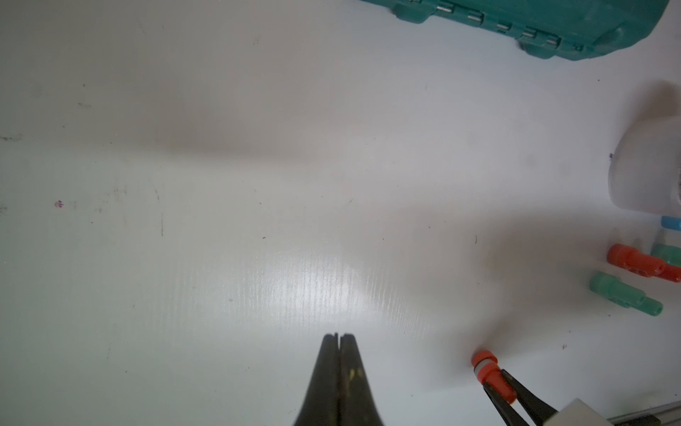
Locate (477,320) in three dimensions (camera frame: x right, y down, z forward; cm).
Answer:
(15.2, 11.2, 26.1)

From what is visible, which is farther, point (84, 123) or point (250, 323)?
point (250, 323)

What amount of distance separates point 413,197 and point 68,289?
26.4 cm

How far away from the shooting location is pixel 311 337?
0.215 m

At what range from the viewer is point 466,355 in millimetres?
268

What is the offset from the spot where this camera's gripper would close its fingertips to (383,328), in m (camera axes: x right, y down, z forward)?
(0.043, 0.056, 0.137)

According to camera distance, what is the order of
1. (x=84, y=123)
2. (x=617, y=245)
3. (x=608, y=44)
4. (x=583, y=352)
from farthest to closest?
(x=583, y=352) > (x=617, y=245) > (x=608, y=44) > (x=84, y=123)

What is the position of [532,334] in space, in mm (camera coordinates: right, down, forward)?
(235, 140, 288)

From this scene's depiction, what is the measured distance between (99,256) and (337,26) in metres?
0.225

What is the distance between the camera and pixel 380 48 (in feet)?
0.589

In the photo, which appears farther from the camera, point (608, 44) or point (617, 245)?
point (617, 245)

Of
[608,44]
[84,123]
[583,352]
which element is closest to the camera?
[84,123]

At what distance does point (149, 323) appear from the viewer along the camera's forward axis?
17.9cm

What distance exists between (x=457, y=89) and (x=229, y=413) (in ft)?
1.085

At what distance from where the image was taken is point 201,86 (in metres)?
0.157

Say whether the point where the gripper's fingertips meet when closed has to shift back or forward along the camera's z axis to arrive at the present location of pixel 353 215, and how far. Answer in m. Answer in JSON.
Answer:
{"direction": "forward", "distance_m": 0.106}

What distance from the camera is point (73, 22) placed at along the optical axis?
137 mm

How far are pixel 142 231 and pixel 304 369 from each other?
172 millimetres

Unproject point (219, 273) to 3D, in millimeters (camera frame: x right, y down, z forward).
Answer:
(-94, 45, 184)

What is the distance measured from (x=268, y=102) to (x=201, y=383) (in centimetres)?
22.0

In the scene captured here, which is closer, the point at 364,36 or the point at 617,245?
the point at 364,36

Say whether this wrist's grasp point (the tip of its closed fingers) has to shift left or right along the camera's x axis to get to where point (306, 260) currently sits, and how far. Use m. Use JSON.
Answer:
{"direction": "left", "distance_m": 0.028}

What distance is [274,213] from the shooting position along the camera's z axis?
0.185 meters

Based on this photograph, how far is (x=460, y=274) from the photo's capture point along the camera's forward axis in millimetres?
242

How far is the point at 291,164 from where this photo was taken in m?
0.181

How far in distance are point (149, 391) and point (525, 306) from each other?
0.379 meters

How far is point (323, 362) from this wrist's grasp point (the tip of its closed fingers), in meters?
0.020
